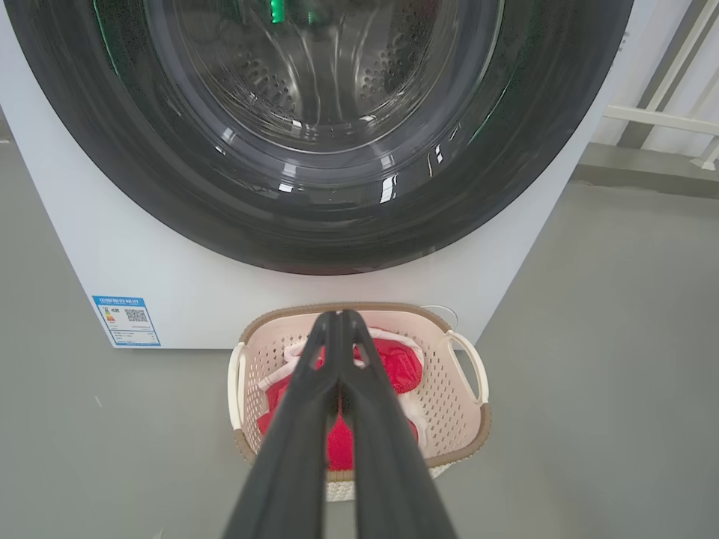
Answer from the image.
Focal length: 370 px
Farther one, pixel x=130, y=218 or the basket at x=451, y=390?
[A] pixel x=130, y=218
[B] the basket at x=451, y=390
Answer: B
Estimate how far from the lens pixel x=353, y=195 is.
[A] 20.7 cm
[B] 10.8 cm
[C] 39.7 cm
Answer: C
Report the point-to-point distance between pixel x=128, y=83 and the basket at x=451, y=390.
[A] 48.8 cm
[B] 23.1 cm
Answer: A
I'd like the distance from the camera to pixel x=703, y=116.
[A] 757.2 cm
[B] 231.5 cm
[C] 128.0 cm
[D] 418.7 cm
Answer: C
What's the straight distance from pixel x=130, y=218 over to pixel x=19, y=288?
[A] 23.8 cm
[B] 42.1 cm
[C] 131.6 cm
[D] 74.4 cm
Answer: B
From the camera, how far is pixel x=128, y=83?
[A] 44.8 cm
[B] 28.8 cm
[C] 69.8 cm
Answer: B
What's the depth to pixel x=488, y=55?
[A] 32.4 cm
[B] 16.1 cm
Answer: A
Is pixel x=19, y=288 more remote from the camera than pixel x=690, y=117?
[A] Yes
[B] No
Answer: B
